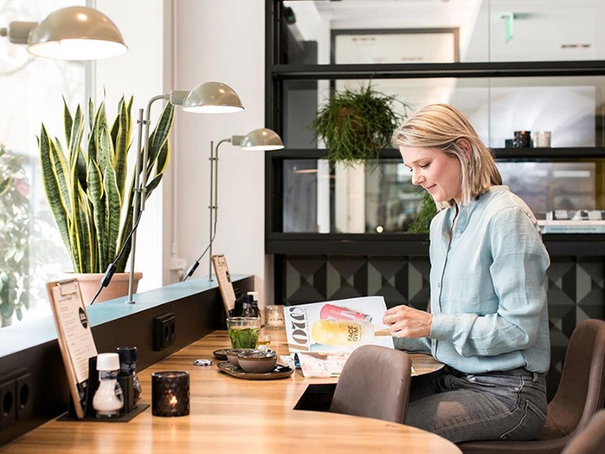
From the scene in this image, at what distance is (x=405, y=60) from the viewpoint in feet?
15.0

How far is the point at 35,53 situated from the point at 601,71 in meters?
3.58

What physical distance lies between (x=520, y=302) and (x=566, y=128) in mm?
2589

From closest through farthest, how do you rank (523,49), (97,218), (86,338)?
(86,338) < (97,218) < (523,49)

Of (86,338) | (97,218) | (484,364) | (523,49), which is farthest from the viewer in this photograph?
(523,49)

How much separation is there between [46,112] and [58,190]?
2.44 ft

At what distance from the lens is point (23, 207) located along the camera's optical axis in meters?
3.77

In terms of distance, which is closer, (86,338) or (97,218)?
(86,338)

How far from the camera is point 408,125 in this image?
2.38 m

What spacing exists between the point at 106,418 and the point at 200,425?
205 mm

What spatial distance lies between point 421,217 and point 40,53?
121 inches

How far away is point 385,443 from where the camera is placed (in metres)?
1.56

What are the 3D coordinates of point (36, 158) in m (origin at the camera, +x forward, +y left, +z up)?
(3.87, 1.29, 0.33)

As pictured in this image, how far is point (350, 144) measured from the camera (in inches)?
175

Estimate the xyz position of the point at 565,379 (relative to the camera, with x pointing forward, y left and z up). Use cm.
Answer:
(266, -86, -50)

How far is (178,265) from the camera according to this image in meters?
4.46

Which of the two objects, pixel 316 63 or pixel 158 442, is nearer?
pixel 158 442

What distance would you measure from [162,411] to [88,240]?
6.40ft

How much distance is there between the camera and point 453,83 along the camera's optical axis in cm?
457

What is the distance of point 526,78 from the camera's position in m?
4.55

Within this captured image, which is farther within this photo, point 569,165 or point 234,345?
point 569,165

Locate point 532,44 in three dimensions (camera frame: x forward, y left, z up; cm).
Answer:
(447, -127, 100)

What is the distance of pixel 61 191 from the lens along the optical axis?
3.49 m
